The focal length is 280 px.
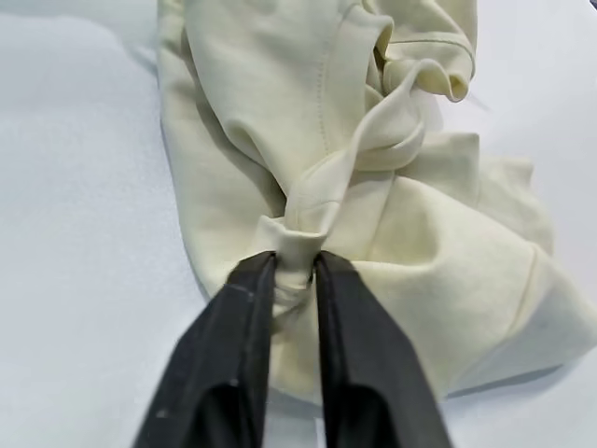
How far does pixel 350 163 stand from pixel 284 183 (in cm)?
2.7

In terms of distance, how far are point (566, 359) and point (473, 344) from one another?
75mm

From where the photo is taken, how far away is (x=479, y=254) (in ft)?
0.332

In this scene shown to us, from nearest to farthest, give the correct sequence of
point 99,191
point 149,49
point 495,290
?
point 495,290 → point 99,191 → point 149,49

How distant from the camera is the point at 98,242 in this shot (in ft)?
0.386

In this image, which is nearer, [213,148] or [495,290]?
[495,290]

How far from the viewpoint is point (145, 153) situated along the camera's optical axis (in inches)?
5.43

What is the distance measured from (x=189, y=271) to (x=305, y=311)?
56 millimetres

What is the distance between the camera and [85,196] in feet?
0.405

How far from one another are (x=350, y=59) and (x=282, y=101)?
0.037 meters

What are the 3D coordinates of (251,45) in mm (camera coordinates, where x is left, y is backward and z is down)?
(21, -129, -88)

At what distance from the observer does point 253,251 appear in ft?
0.355

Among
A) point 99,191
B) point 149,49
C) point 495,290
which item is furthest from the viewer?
point 149,49

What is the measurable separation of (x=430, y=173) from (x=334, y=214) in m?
0.072

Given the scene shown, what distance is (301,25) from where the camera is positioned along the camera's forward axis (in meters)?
0.130

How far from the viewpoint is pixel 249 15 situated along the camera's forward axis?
131mm

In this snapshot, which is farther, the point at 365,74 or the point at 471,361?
the point at 365,74

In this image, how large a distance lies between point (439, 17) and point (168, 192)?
173mm

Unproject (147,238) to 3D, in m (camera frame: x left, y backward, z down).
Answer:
(0.065, -0.123, -0.001)

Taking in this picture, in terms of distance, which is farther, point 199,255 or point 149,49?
point 149,49

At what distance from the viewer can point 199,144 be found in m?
0.128

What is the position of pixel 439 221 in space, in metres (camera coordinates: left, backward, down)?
(-0.053, -0.107, -0.007)

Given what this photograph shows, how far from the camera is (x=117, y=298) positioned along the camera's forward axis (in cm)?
11.2
